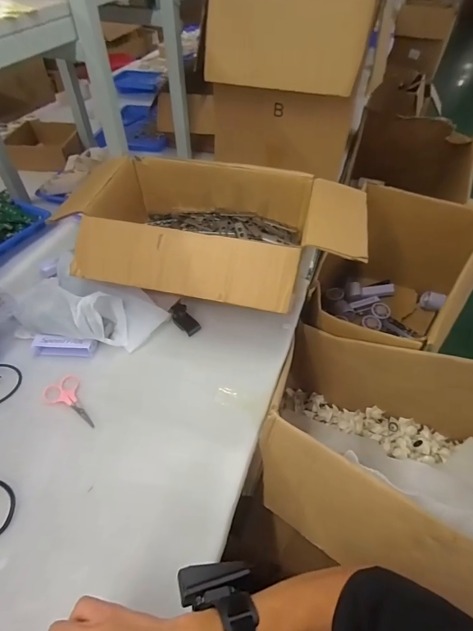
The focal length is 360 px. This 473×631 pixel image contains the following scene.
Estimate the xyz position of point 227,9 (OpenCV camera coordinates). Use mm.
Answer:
(-19, -640, 748)

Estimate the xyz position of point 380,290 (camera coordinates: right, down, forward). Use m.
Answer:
(0.462, -0.081, 1.149)

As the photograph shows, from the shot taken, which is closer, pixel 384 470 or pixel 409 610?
pixel 409 610

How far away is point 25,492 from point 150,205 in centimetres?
60.3

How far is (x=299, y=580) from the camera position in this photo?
14.07 inches

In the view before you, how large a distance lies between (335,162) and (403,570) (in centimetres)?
90.5

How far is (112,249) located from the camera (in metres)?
0.601

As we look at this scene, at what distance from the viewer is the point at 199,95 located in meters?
1.044

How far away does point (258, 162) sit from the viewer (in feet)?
3.391

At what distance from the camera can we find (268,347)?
2.204 ft

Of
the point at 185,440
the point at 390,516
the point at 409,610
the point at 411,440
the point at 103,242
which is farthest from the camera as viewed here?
the point at 411,440

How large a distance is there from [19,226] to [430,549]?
3.264ft

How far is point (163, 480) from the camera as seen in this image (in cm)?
50.3

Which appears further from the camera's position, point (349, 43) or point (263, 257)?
point (349, 43)

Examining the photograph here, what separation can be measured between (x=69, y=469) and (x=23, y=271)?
0.465 m

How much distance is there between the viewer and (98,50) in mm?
618

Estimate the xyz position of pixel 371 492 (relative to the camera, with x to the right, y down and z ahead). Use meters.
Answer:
(0.176, 0.230, 0.467)

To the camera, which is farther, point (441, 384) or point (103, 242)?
point (441, 384)

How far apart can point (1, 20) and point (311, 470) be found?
766 mm

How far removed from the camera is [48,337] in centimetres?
62.9

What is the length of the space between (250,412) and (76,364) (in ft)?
1.012

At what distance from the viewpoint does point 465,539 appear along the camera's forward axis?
42.5cm

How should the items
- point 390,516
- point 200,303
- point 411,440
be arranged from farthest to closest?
1. point 411,440
2. point 200,303
3. point 390,516
